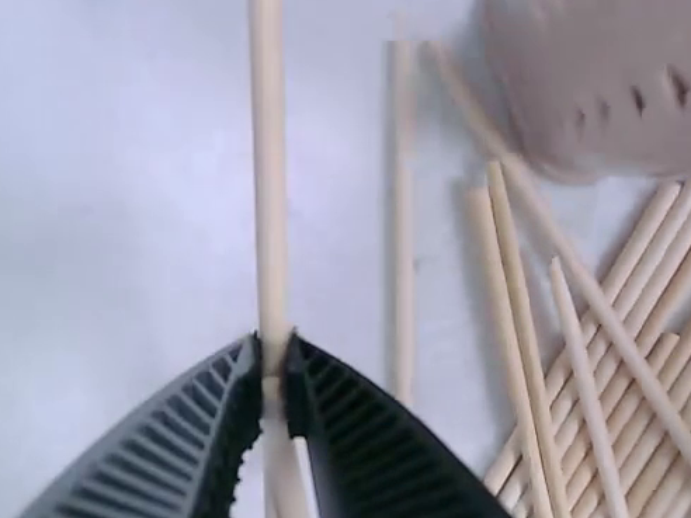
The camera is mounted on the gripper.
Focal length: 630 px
1. Could you estimate how far the spot at (500, 160) is from the camera?
(A) 111 mm
(B) 359 mm
(C) 200 mm
(D) 645 mm
C
2. Is the spot at (606, 184) out past 100 mm from the camera?
(A) No
(B) Yes
B
3. Tell me how far into the scene the spot at (87, 194) sits, measured from the camera.
(A) 98 mm
(B) 206 mm
(C) 46 mm
(D) 22 mm
B
